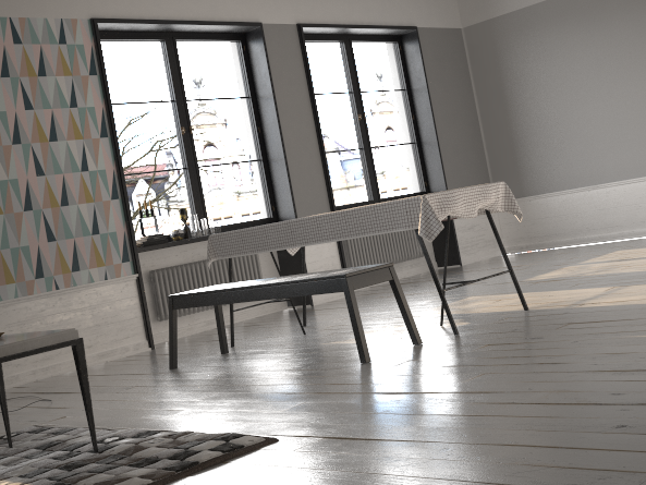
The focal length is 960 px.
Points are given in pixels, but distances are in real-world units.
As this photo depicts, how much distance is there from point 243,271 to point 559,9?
4507 millimetres

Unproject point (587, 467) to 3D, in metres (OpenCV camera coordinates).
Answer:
(0.68, 0.58, 2.54)

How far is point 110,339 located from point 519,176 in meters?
5.38

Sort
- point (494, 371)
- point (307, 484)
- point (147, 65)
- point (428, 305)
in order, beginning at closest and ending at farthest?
point (307, 484)
point (494, 371)
point (428, 305)
point (147, 65)

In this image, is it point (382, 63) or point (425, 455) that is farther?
point (382, 63)

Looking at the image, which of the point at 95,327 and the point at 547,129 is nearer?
the point at 95,327

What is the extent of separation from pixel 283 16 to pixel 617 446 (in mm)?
6916

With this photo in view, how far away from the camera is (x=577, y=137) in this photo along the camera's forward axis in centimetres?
1022

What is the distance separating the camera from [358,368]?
4769 mm

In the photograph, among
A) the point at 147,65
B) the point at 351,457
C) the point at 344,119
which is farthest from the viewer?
the point at 344,119

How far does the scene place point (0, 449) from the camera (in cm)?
422

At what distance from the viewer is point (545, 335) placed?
4.78 meters

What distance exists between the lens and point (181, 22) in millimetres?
8013

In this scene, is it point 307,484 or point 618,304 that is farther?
point 618,304

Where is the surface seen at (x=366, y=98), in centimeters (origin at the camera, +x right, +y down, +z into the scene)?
(260, -860, 5736)

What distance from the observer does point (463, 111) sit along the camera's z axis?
35.5 ft

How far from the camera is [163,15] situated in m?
7.94

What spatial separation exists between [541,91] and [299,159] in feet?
10.3

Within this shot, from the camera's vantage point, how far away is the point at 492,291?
7237mm

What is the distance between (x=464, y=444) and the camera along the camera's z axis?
9.78ft

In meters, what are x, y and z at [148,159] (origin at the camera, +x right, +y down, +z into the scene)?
(-8.31, -3.95, 45.55)

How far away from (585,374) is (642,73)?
6699 mm

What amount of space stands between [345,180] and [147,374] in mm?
49487
